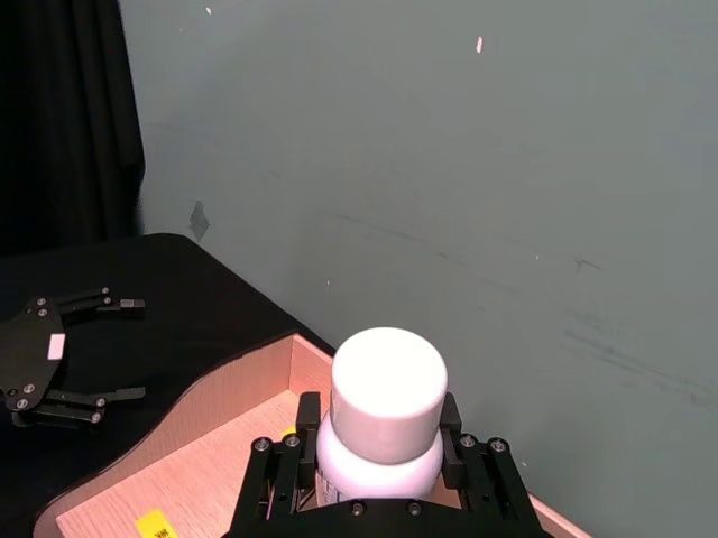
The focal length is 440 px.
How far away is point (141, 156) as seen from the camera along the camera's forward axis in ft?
2.878

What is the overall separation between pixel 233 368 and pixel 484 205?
0.804 ft

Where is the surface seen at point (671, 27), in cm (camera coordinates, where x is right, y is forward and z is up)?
(19.2, 26.7, 14.7)

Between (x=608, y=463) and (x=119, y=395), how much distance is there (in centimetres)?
37.8

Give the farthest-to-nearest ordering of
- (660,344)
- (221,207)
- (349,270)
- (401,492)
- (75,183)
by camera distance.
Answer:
(75,183)
(221,207)
(349,270)
(660,344)
(401,492)

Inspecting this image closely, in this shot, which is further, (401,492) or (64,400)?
(64,400)

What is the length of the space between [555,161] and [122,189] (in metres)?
0.835

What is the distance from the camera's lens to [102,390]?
0.450 metres

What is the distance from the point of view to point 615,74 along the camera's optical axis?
29.2 centimetres

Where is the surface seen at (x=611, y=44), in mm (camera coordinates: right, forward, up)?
(170, 290, 149)

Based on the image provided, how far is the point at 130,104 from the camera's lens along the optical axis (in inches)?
32.90

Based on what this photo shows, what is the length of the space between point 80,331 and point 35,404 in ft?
0.967

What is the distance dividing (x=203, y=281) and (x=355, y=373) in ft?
1.976

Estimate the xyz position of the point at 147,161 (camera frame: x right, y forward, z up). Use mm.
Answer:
(-416, 877, 215)

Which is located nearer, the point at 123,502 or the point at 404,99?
the point at 123,502

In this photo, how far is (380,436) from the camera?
0.120 meters

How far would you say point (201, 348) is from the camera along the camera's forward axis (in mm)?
537

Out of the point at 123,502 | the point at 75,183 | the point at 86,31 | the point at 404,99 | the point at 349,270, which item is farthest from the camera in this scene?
the point at 75,183

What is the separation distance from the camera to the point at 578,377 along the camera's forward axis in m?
0.359

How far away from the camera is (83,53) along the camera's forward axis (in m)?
0.773

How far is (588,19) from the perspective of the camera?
29.6 centimetres

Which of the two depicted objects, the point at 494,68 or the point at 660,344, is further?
the point at 494,68

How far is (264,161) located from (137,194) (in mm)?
486
